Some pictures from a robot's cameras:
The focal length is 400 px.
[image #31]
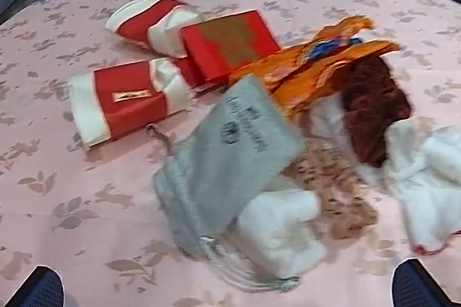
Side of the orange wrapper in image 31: right.
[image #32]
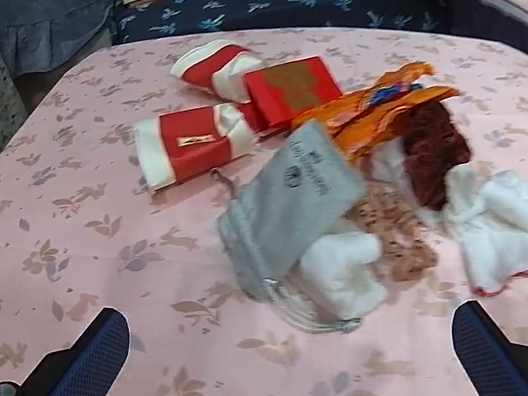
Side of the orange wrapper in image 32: right.
